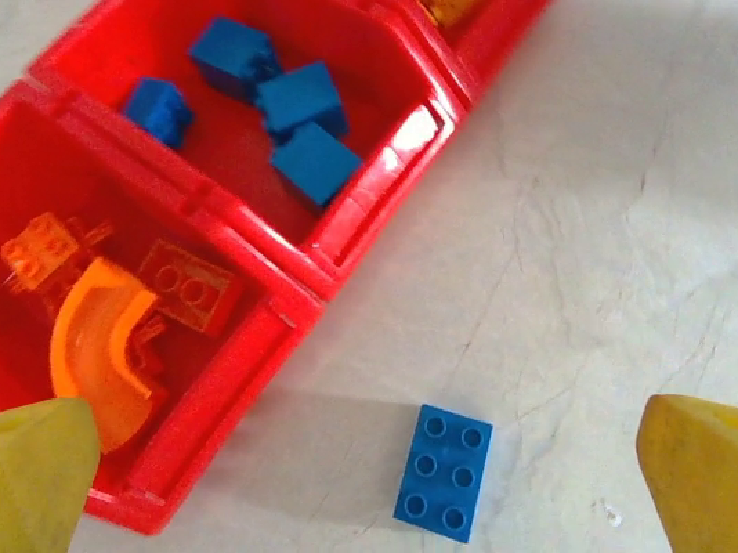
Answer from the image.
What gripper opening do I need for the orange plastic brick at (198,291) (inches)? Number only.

1.2

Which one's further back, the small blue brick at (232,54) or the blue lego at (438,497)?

small blue brick

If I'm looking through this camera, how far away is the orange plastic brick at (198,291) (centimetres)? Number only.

26.9

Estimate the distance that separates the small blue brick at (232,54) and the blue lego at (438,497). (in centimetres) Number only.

24.8

